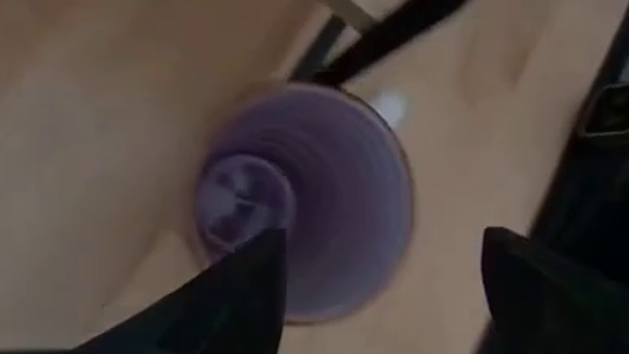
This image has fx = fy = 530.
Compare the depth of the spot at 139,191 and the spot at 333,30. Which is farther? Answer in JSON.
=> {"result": "spot at 333,30"}
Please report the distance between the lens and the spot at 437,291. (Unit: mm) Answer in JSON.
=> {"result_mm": 331}
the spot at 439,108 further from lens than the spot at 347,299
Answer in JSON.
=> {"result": true}
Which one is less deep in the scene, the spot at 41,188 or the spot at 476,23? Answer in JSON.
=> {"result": "spot at 41,188"}
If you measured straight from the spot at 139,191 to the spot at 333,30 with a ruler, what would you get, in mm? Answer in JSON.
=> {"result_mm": 145}
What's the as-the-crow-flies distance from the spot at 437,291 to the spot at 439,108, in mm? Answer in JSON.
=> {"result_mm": 117}
